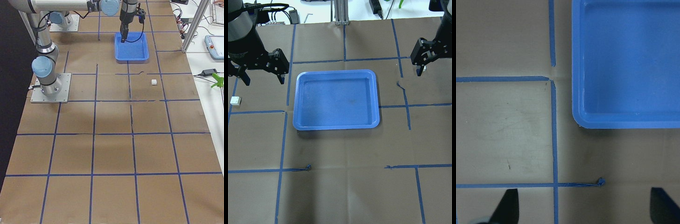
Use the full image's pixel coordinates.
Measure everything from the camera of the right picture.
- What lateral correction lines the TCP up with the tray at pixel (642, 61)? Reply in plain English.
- Roughly 13 cm to the right for the tray at pixel (642, 61).
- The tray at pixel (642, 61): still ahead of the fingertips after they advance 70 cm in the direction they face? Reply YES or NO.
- NO.
